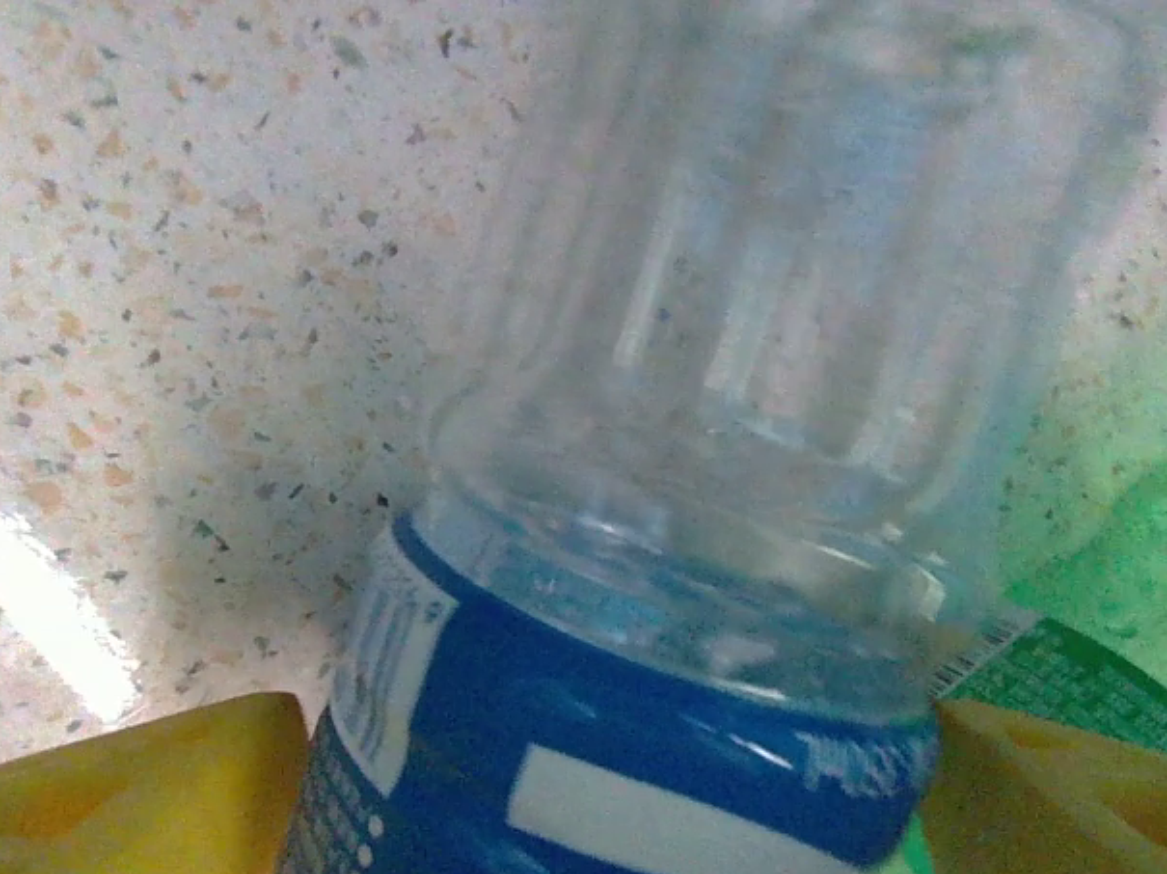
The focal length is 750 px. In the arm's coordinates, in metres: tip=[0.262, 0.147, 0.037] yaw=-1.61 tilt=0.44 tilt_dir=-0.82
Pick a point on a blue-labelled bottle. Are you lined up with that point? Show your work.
Blue-labelled bottle: pixel (616, 693)
Going straight down, the gripper lands at: (606, 737)
Error right in the picture ≈ -0.008 m
Error up in the picture ≈ 0.020 m
Picture right, in the arm's axes = (cos(yaw), sin(yaw)) = (cos(-1.61), sin(-1.61)) = (-0.039, -0.999)
Picture up, in the arm's axes = (-sin(yaw), cos(yaw)) = (0.999, -0.039)
Move = error right · picture right + error up · picture up = -0.008 · (-0.039, -0.999) + 0.020 · (0.999, -0.039) = (0.020, 0.007) m
Target = tip + move = (0.262, 0.147) + (0.020, 0.007) = (0.282, 0.154) m
Distance to move = √(0.020² + 0.007²) = 0.021 m
Lined up (within 0.02 m)? 0.021 ≥ 0.02, so no
